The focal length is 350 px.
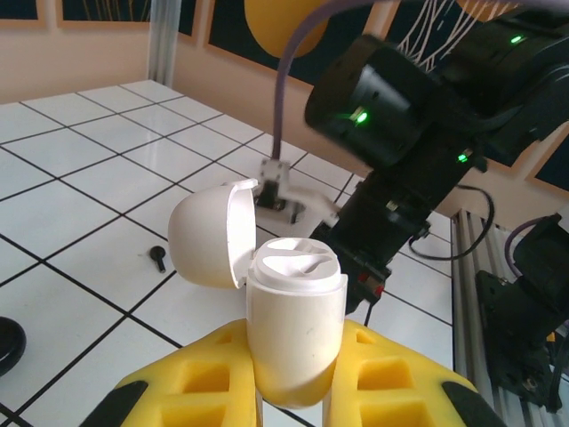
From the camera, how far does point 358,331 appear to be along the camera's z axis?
81 mm

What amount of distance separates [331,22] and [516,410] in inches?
25.61

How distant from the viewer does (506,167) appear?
25.50 inches

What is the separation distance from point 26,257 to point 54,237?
0.111 ft

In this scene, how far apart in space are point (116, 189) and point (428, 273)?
0.432m

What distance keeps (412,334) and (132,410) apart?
0.385 meters

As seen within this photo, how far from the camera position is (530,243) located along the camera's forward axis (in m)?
0.385

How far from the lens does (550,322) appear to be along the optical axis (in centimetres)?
38.5

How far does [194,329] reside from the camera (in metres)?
0.315

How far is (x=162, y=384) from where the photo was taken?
0.205ft

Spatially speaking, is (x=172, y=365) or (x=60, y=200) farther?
(x=60, y=200)

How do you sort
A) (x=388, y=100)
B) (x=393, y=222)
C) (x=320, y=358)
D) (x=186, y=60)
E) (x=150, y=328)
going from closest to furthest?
(x=320, y=358) < (x=388, y=100) < (x=393, y=222) < (x=150, y=328) < (x=186, y=60)

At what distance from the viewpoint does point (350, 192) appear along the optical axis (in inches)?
24.54

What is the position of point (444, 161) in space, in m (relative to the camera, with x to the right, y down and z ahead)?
(0.110, -0.037, 0.239)

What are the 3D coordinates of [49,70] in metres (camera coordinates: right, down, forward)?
(-0.391, -0.242, 0.582)

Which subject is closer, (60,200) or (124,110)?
(60,200)

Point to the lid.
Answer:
(206,236)

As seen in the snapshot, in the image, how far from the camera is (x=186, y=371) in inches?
2.69
